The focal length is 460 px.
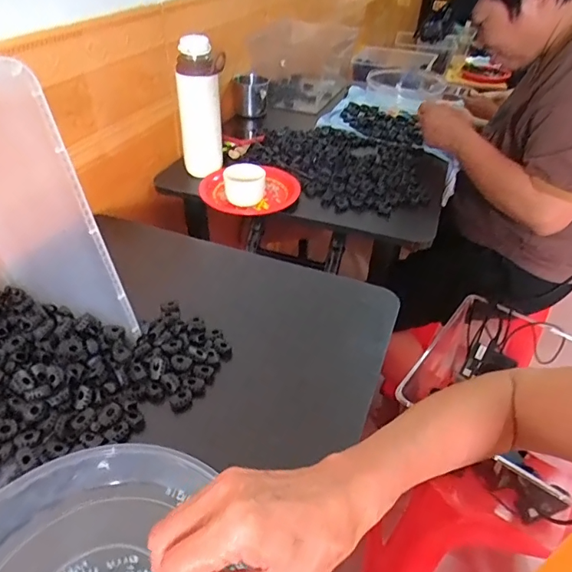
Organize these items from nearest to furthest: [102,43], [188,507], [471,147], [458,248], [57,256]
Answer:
[188,507], [57,256], [102,43], [471,147], [458,248]

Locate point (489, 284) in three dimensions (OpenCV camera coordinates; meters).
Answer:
(0.450, -0.003, 1.013)

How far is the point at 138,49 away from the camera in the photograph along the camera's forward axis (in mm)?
720

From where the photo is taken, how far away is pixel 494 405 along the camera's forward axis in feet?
1.20

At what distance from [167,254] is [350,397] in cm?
35.7

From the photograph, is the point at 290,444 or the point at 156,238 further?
the point at 156,238

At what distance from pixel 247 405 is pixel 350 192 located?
44.8 centimetres

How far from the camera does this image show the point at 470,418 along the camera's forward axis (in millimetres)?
358

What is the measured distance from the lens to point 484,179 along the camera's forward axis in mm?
874

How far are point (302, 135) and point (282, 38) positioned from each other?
1.510 feet

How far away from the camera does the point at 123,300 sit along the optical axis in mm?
471

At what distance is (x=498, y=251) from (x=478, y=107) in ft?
2.92

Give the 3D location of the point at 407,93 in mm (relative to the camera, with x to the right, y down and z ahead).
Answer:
(339, -538, 1279)

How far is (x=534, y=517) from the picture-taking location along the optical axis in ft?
2.11

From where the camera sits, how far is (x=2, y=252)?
0.48 metres

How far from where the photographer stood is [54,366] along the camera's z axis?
442 millimetres

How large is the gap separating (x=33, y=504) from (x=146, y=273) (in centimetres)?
37.8

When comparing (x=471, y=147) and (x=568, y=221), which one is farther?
(x=471, y=147)

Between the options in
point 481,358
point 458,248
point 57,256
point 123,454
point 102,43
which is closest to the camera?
point 123,454

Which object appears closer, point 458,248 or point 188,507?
point 188,507

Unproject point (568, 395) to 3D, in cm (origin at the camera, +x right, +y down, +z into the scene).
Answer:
(18.8, 7.3, 30.4)

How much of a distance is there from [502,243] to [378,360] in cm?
58.8

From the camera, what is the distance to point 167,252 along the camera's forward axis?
69.2 centimetres
